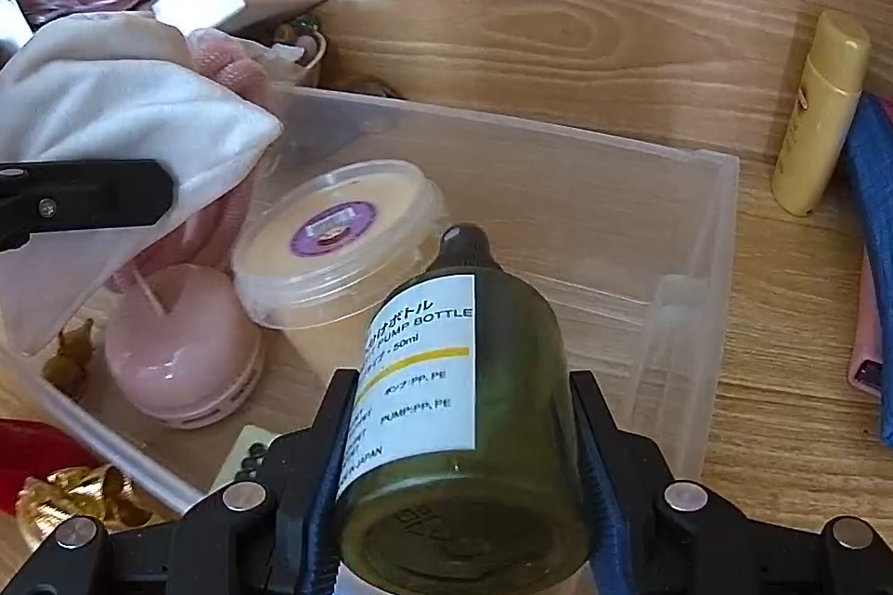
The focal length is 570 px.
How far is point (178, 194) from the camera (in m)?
0.150
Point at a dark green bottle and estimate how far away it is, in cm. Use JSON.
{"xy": [459, 487], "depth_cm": 7.4}
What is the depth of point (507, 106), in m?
0.333
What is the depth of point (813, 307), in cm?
22.2
